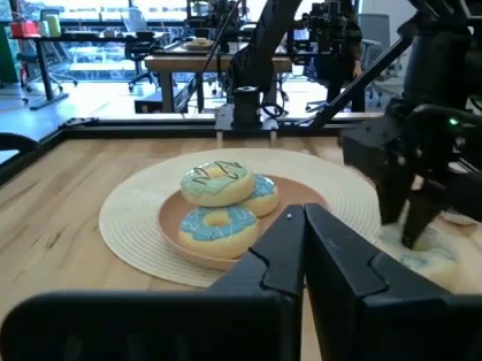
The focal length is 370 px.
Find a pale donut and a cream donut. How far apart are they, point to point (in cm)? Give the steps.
Pale donut: pixel (262, 201), depth: about 43.9 cm
Cream donut: pixel (216, 184), depth: about 40.2 cm
Gap in the image plane: about 5.4 cm
Depth gap = 43.9 - 40.2 = 3.7 cm
Distance = sqrt(gap in the image plane^2 + depth gap^2) = sqrt(5.4^2 + 3.7^2) = 6.5 cm
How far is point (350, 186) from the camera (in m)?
0.546
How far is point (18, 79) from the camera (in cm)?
434.6
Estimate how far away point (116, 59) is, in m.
4.181
